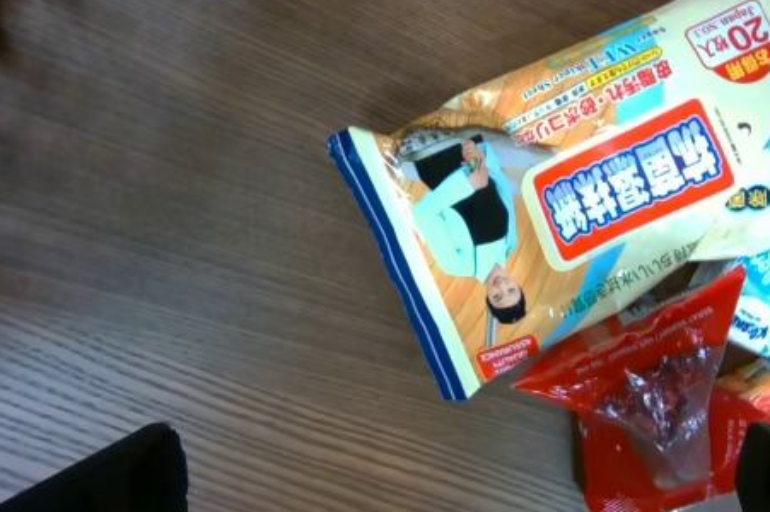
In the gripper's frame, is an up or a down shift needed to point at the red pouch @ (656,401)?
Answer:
down
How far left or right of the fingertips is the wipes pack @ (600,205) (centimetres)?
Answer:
6.2 right
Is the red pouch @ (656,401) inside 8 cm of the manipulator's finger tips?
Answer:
No
